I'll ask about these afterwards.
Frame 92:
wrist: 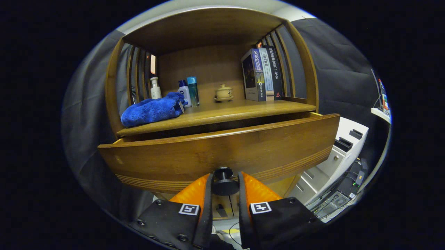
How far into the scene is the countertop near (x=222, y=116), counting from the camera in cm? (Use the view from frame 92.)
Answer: 22.6
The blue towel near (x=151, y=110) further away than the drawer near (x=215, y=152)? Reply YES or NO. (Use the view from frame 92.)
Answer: YES
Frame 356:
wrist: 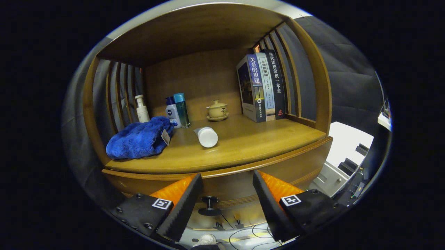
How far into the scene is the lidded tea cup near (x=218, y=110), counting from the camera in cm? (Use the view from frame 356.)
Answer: 38.5
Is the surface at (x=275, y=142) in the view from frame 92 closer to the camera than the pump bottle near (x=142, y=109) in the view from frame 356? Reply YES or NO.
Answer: YES
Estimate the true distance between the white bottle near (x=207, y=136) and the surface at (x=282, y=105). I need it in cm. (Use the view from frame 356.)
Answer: 24.6
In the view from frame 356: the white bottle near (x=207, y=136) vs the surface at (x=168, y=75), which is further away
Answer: surface at (x=168, y=75)
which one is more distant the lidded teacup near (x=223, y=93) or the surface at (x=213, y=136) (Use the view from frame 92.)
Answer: lidded teacup near (x=223, y=93)
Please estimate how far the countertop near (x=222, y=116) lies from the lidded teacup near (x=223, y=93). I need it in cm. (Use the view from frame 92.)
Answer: 28.9
